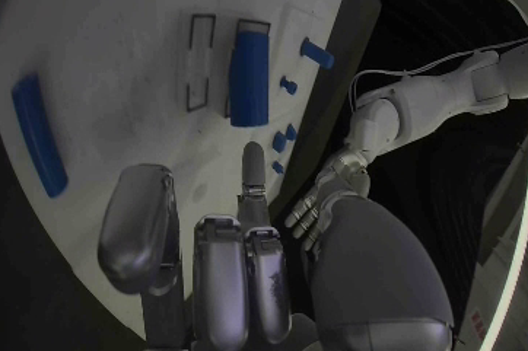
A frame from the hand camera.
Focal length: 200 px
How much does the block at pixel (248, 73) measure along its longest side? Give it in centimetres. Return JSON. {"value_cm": 6.6}
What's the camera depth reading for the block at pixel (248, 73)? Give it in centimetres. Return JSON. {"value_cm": 13.3}
